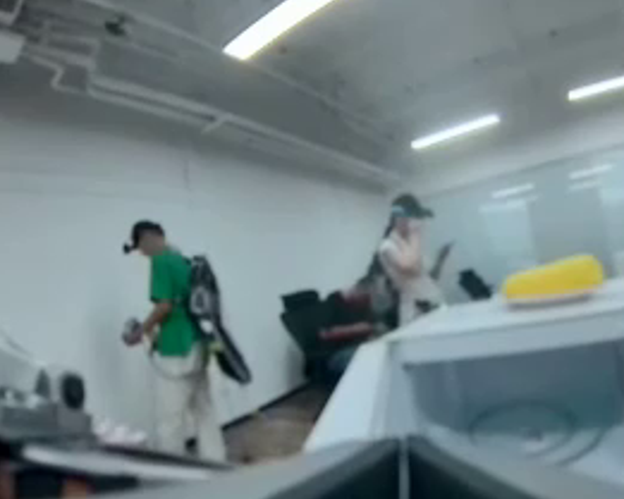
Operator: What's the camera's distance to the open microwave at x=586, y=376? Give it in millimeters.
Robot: 465 mm
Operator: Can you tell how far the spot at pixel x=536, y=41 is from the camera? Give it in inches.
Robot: 144.5 in
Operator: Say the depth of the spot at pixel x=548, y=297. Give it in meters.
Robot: 0.382 m
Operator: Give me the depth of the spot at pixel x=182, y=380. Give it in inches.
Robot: 84.5 in
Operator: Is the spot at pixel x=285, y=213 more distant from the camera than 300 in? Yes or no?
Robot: No
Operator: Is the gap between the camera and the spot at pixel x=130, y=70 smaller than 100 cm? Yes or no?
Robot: No
